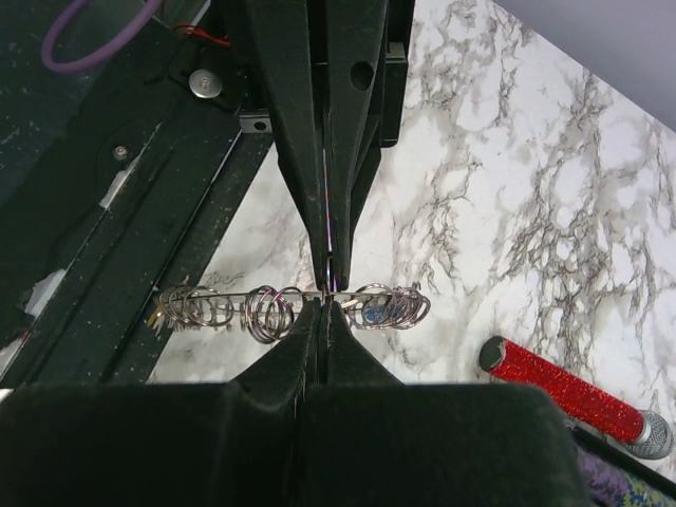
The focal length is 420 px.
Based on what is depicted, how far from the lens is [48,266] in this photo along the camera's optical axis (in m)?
0.316

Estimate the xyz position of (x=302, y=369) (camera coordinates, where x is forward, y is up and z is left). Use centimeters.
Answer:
(8.7, -2.4, 0.8)

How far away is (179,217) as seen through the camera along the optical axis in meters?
0.360

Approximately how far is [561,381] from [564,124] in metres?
0.342

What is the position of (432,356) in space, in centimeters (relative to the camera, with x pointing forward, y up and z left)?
(41.1, -10.0, -9.1)

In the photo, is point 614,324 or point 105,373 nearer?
point 105,373

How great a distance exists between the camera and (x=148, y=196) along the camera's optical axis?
1.160ft

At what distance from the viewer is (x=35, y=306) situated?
1.010 ft

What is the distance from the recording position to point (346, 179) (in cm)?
15.4

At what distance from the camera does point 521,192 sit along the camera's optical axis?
49.7 centimetres

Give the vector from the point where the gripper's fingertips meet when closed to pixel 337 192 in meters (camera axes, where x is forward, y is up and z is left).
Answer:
(0.006, 0.043, -0.005)

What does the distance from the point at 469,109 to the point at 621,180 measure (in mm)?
251

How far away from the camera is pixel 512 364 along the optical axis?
39.6 cm

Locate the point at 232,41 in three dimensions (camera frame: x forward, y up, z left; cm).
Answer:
(16.0, 8.3, 4.2)

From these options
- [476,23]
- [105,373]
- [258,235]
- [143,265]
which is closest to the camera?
[105,373]

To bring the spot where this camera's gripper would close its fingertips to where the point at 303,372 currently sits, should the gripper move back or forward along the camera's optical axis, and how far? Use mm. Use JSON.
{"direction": "back", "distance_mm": 63}

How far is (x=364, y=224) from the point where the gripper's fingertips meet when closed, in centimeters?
27.6

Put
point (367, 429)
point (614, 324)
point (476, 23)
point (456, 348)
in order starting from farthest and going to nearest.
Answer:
point (476, 23) → point (614, 324) → point (456, 348) → point (367, 429)

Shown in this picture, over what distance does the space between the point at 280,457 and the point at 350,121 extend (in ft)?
0.391

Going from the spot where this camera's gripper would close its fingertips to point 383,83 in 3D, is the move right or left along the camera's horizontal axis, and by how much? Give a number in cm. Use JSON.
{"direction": "right", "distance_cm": 2.4}

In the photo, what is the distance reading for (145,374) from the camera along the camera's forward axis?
327mm

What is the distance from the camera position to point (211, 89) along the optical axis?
0.385 m

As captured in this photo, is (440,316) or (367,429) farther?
(440,316)

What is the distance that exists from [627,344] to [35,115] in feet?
2.177

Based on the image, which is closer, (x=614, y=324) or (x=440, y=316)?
(x=440, y=316)

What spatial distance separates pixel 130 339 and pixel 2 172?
16.3 centimetres

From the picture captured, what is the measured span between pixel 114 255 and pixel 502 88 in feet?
1.588
